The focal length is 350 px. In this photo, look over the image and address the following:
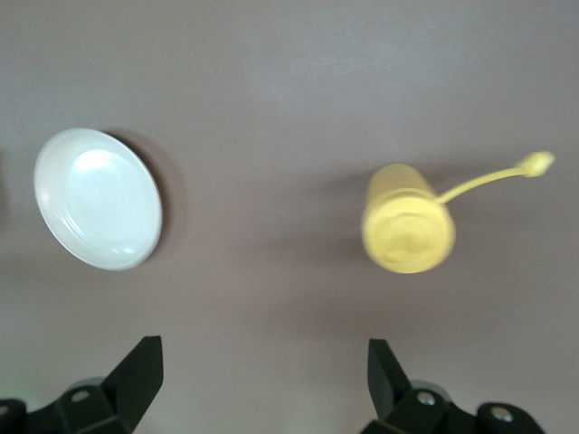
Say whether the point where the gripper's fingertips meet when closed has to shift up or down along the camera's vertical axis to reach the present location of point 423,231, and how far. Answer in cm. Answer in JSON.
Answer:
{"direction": "up", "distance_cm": 5.0}

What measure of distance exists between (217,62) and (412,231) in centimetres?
30.8

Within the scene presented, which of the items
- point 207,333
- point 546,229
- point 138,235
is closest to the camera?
point 546,229

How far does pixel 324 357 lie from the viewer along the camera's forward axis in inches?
19.81

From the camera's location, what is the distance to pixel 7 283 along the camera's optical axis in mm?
603

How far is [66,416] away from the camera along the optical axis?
3.81 inches

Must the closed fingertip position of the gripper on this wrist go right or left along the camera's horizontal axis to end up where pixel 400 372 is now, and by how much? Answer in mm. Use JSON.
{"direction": "right", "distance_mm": 48}

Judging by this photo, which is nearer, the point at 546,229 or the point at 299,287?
the point at 546,229

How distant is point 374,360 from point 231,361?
46.0 centimetres

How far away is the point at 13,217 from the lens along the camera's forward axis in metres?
0.556

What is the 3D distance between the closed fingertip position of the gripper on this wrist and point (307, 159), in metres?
0.293

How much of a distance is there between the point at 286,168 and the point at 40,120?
1.191 feet

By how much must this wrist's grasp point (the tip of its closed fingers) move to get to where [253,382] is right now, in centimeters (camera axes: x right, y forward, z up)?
(-4.9, 38.2, -19.7)

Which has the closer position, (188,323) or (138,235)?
(138,235)

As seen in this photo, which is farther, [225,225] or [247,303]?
[247,303]

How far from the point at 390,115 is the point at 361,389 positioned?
1.253 ft

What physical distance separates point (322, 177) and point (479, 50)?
0.688 feet

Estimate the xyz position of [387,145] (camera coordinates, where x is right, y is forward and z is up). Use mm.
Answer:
(110, 399, 84)

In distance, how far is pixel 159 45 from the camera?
0.423 meters

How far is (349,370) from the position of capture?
50.1 cm

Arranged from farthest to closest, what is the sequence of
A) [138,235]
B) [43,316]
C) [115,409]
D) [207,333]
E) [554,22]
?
[43,316] > [207,333] > [138,235] > [554,22] > [115,409]

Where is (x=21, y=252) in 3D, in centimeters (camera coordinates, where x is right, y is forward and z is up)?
(-44.8, 57.4, -5.7)

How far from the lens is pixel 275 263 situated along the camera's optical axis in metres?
0.475

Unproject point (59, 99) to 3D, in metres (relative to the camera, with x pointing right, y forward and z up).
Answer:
(-0.319, 0.475, 0.164)

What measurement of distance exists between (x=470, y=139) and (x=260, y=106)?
241 millimetres

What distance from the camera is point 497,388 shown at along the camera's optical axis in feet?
1.504

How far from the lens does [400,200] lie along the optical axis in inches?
10.15
